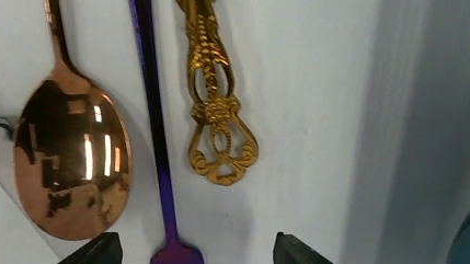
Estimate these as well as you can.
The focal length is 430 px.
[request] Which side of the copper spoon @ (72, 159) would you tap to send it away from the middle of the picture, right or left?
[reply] Right
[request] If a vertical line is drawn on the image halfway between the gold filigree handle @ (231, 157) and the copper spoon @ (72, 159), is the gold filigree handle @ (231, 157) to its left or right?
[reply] Right
